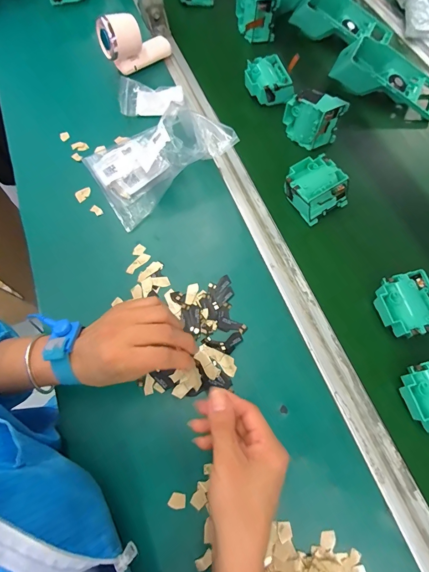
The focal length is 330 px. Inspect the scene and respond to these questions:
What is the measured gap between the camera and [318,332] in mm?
406

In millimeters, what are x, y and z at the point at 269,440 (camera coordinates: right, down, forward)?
(44, 125, 265)

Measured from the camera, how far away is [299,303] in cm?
42.0

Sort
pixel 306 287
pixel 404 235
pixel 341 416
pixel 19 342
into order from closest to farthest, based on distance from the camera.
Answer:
1. pixel 19 342
2. pixel 341 416
3. pixel 306 287
4. pixel 404 235

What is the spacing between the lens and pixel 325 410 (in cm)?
37.1

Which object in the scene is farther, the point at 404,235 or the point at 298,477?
the point at 404,235

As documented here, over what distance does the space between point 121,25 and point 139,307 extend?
50.8 centimetres

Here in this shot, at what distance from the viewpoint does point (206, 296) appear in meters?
0.423

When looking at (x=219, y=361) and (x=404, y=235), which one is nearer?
(x=219, y=361)

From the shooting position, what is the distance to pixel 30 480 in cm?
24.2

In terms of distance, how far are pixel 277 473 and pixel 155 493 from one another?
16.8 cm

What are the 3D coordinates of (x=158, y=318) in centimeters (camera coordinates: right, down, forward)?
(-5.0, 2.9, 29.1)

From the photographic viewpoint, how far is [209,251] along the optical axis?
44.9cm

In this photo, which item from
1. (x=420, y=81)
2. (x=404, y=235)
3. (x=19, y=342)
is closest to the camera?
(x=19, y=342)

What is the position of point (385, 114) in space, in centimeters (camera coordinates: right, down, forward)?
(29.4, -29.6, 55.5)

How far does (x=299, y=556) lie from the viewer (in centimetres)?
32.2

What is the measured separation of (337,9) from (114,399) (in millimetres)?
804

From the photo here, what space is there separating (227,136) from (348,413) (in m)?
0.388

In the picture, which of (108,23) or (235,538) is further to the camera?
(108,23)

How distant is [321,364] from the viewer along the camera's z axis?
39.2 cm

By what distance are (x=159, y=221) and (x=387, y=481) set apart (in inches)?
16.54

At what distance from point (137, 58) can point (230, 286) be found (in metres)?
0.457

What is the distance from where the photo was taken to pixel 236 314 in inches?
16.37
